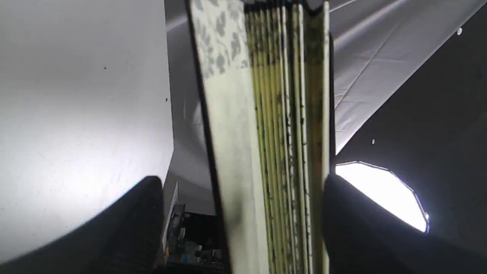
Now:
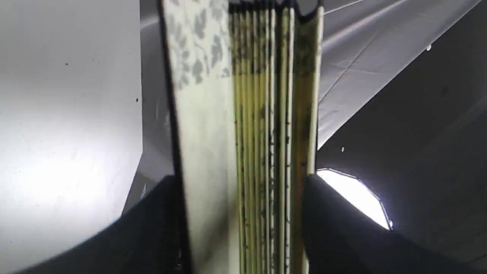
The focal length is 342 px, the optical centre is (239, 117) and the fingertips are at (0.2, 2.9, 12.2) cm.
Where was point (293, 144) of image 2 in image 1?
[308, 125]
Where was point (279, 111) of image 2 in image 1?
[294, 96]
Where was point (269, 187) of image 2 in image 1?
[288, 163]
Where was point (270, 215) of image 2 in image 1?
[291, 189]
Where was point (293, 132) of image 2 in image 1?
[308, 115]
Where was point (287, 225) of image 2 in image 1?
[306, 197]
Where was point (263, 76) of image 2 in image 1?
[278, 66]
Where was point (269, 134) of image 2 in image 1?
[286, 117]
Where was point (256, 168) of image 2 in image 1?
[276, 147]
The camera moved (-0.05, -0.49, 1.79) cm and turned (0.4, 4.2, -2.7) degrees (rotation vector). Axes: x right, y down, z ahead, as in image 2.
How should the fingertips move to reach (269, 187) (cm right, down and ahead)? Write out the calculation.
Same point in image 1: (288, 163)
Lens distortion: small
With the camera's turn undone = (288, 163) rotated by (-0.4, -4.2, 2.7) degrees = (260, 167)
Parallax in y = 167 - 187 = -20 px
Pixels from centre = 167 - 117 = 50 px
Depth = (focal length × move down - pixels from centre × move ahead) / parallax = (342 × (-0.49) - 50 × 1.79) / (-20) = (-167.58 - 89.5) / (-20) = -257.08 / (-20) = 12.9 cm
Right of the camera = (x - centre x) × depth / focal length = (269 - 239) × 12.9 / 342 = 1.1 cm
Down from the camera = (y - centre y) × depth / focal length = (187 - 117) × 12.9 / 342 = 2.6 cm
From the fingertips = (right, down, depth) - fingertips = (1.1, 2.6, 12.9) - (0.2, 2.9, 12.2) = (0.9, -0.3, 0.7) cm
Between the fingers? maybe
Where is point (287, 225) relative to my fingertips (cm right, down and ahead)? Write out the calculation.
Same point in image 1: (306, 197)
Lens distortion: small
With the camera's turn undone = (306, 197) rotated by (-0.4, -4.2, 2.7) degrees = (277, 201)
Parallax in y = 201 - 225 = -24 px
Pixels from centre = 201 - 117 = 84 px
Depth = (focal length × move down - pixels from centre × move ahead) / parallax = (342 × (-0.49) - 84 × 1.79) / (-24) = (-167.58 - 150.36) / (-24) = -317.94 / (-24) = 13.2 cm
Right of the camera = (x - centre x) × depth / focal length = (287 - 239) × 13.2 / 342 = 1.9 cm
Down from the camera = (y - centre y) × depth / focal length = (225 - 117) × 13.2 / 342 = 4.2 cm
From the fingertips = (right, down, depth) - fingertips = (1.9, 4.2, 13.2) - (0.2, 2.9, 12.2) = (1.7, 1.3, 1.0) cm
Between the fingers? maybe
